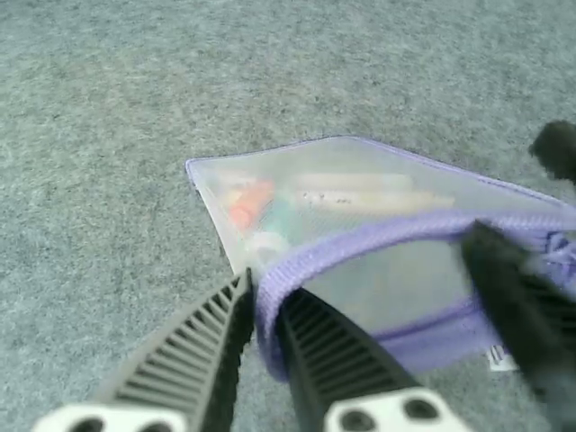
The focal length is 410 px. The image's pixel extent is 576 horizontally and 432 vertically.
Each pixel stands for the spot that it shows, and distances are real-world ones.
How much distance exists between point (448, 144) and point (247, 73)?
17.0 centimetres

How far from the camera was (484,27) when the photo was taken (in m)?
0.355

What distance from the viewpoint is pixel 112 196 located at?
29.8 cm

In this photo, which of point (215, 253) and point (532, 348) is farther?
point (215, 253)

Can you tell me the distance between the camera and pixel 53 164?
0.303 metres

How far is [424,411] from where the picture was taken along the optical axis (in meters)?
0.076

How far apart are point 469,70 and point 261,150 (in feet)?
0.619

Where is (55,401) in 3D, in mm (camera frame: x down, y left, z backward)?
(119, 147, -259)

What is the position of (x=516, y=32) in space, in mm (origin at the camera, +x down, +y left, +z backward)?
(-159, -201, -355)

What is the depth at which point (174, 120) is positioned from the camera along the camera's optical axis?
1.041 ft

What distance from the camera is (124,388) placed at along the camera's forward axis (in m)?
0.080

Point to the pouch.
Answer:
(360, 234)

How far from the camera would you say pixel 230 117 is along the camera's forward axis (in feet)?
1.051

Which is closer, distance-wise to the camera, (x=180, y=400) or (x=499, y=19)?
(x=180, y=400)

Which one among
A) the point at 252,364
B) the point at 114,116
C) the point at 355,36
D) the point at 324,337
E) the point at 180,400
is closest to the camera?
the point at 180,400

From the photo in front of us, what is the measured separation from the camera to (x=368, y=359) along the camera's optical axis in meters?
0.091

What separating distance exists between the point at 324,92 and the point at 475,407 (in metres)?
0.253

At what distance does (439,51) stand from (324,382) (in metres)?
0.336
